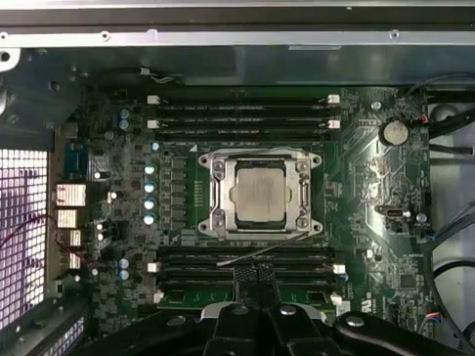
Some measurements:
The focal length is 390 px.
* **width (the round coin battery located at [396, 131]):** 2.5 centimeters
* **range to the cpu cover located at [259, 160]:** 32.3 centimeters
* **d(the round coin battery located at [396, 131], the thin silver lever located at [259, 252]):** 15.1 centimeters
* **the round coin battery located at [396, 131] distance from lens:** 32.1 centimeters
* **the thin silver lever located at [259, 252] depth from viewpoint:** 31.8 centimeters
